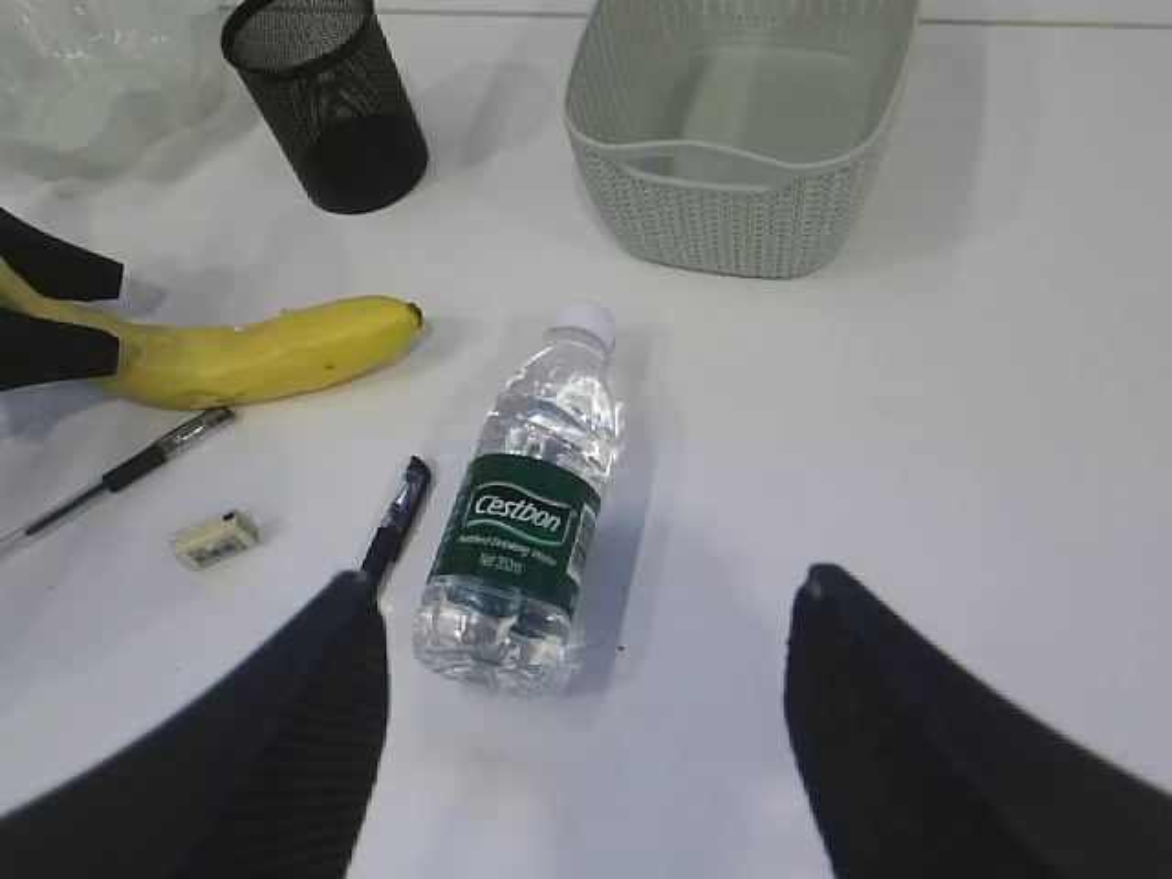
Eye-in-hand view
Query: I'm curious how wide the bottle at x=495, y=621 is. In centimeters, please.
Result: 5.7
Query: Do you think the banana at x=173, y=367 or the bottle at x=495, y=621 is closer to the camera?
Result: bottle
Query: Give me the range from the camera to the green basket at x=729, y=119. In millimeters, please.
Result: 527
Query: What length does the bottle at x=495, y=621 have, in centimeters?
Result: 17.3
